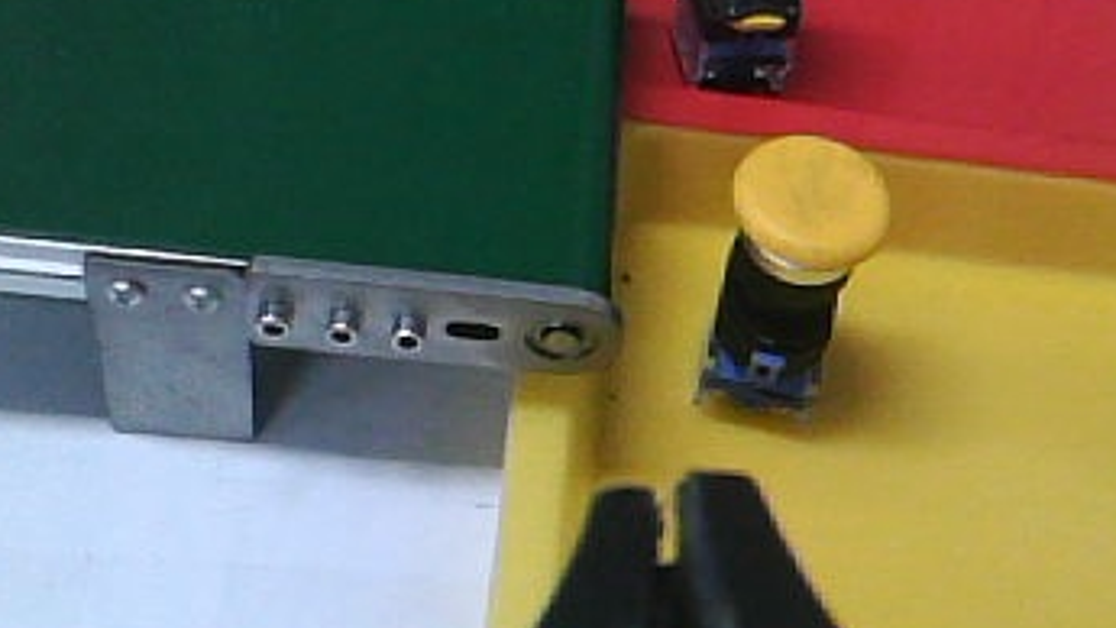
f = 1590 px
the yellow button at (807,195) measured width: 4 centimeters.
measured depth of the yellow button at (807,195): 36 centimeters.
